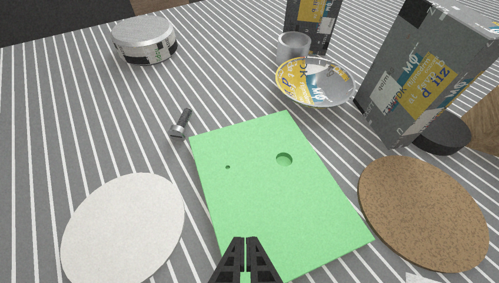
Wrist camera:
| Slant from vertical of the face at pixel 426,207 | 90 deg |
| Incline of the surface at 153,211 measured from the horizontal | 0 deg |
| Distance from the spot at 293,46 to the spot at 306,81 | 0.05 m |
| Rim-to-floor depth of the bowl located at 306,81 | 0.02 m |
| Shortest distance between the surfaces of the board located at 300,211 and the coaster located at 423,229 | 0.01 m |
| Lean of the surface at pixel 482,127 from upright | 0 deg |
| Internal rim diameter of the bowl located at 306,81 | 0.09 m |
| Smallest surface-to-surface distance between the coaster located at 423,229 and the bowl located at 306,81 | 0.07 m |
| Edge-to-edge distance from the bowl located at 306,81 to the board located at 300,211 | 0.01 m |
